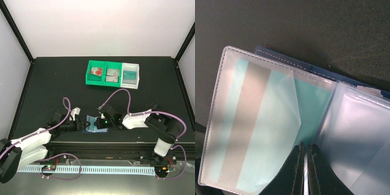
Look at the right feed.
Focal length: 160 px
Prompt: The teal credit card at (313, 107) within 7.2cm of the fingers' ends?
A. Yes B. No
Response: A. Yes

